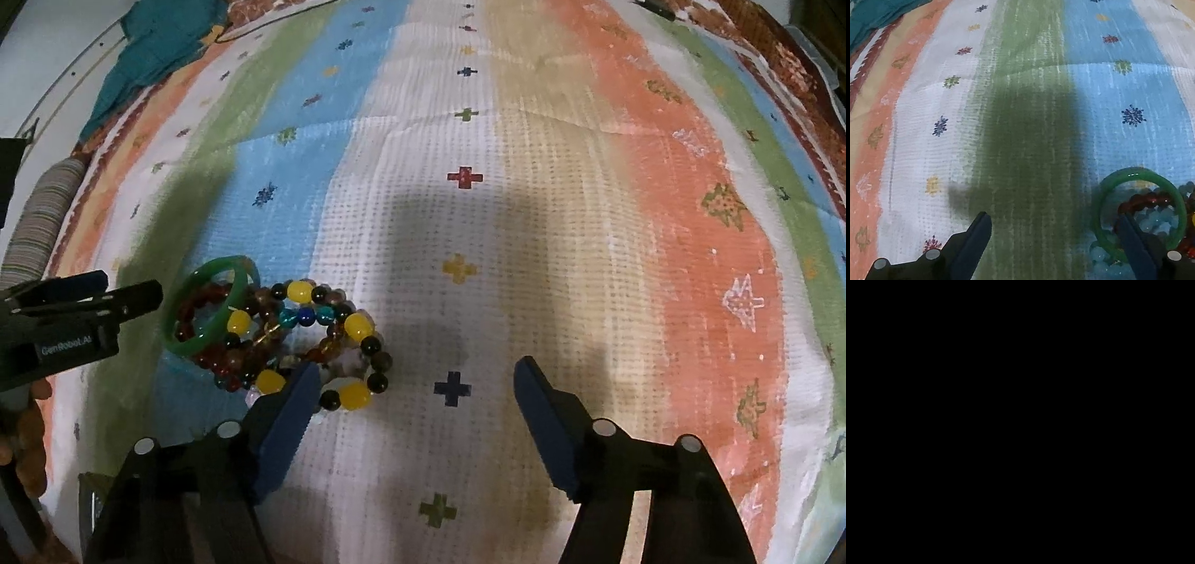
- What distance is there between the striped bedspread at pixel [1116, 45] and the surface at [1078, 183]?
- around 16.8 centimeters
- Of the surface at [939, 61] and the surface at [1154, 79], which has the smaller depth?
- the surface at [1154, 79]
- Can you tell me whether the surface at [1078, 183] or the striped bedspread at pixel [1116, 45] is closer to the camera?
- the surface at [1078, 183]
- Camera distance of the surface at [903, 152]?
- around 19.9 centimeters
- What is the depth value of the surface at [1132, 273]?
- around 11.0 centimeters
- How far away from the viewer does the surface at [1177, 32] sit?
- around 19.3 centimeters
